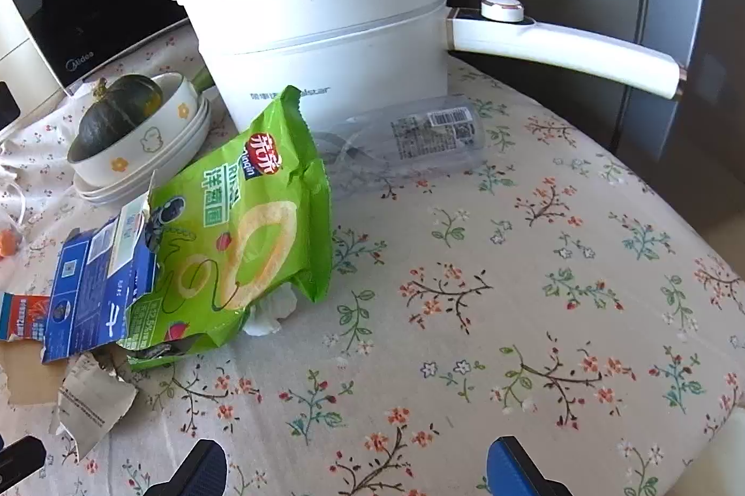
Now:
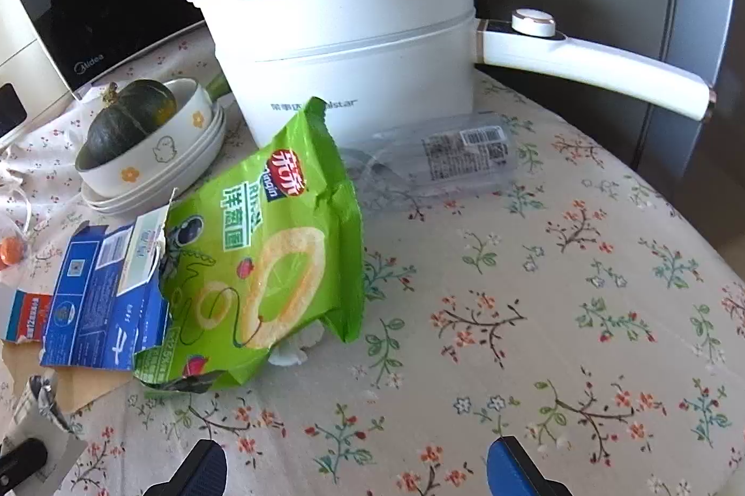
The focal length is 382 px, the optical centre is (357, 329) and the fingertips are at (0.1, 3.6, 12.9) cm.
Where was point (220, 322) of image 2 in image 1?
[200, 290]
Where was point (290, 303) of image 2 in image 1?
[265, 267]
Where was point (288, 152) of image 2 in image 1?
[265, 135]
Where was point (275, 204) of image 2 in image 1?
[252, 182]
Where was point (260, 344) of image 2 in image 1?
[236, 305]
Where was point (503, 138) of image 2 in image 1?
[470, 118]
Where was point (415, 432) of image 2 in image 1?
[383, 395]
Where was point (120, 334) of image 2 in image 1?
[113, 309]
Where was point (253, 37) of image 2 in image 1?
[233, 32]
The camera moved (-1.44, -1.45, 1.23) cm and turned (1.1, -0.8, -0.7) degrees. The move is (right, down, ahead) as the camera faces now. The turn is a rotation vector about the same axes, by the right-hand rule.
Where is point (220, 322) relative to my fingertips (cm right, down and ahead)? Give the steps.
In image 1: (200, 290)
Lens distortion: too large to triangulate
Depth ≈ 20.2 cm
Right of the camera ≈ -7.6 cm
Down from the camera ≈ -0.4 cm
Offset = (right, down, depth) - fingertips = (-7.6, -0.4, 20.2) - (0.1, 3.6, 12.9) = (-7.7, -4.0, 7.3) cm
Between the fingers? no
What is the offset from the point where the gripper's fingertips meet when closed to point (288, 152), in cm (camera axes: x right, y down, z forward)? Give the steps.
In image 1: (265, 135)
Lens distortion: too large to triangulate
Depth ≈ 20.3 cm
Right of the camera ≈ -4.0 cm
Down from the camera ≈ -10.4 cm
Offset = (right, down, depth) - fingertips = (-4.0, -10.4, 20.3) - (0.1, 3.6, 12.9) = (-4.1, -14.0, 7.4) cm
Between the fingers? no
